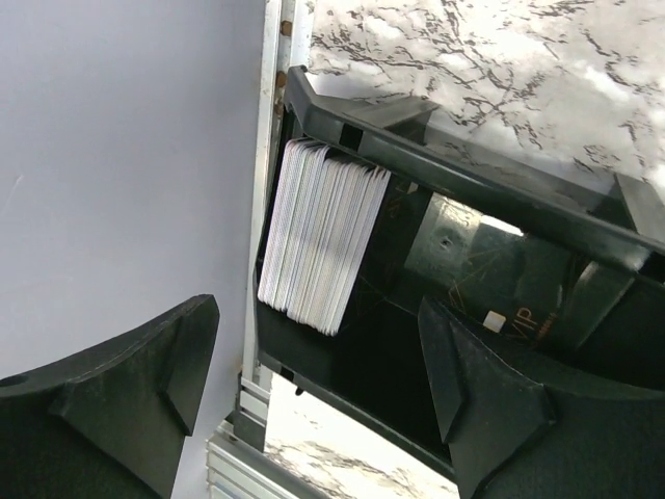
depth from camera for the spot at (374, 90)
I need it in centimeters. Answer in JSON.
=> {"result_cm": 19.5}
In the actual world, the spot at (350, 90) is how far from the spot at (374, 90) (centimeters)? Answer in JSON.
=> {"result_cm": 1.3}
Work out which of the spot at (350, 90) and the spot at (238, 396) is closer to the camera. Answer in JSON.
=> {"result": "spot at (350, 90)"}
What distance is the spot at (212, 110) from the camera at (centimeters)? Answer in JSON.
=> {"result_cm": 23.4}
